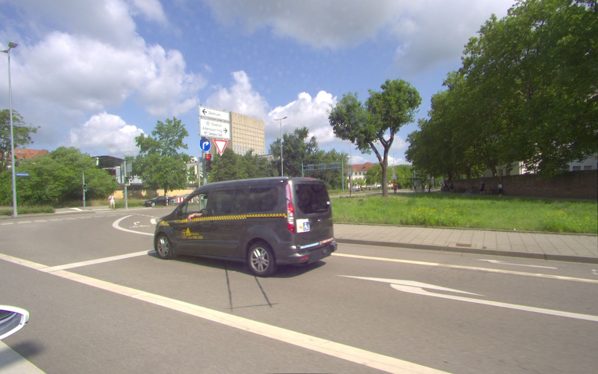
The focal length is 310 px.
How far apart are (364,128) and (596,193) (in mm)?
19615

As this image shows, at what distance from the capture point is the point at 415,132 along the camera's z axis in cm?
6695

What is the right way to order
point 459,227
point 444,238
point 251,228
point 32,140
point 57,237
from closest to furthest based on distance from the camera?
point 251,228
point 444,238
point 459,227
point 57,237
point 32,140

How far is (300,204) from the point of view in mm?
5503

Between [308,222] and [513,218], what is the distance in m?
10.2

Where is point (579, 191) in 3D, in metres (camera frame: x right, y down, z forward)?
(24.45, -0.13, 26.69)

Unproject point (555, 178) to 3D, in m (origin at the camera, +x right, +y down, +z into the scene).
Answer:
(22.44, -1.21, 26.76)

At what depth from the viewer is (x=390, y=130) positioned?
2728 cm

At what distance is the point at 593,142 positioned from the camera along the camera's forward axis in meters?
25.3

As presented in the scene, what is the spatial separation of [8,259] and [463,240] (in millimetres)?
11741

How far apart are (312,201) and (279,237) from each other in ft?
5.25

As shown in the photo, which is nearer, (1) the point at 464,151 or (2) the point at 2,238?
(2) the point at 2,238

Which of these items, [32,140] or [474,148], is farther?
[32,140]

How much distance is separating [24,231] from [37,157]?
3635cm

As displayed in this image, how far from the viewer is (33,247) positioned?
8.98m

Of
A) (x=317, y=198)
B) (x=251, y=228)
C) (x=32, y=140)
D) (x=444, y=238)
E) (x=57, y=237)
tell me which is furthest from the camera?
(x=32, y=140)

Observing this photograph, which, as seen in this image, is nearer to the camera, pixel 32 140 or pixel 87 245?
pixel 87 245

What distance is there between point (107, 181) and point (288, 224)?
49892 mm

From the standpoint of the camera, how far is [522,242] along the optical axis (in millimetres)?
8071

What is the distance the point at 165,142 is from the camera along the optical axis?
59.1 metres

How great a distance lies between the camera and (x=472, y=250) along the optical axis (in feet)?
25.0

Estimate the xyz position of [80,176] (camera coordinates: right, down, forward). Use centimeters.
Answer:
(-2913, -206, 4074)

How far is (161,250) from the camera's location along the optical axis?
7.45 meters
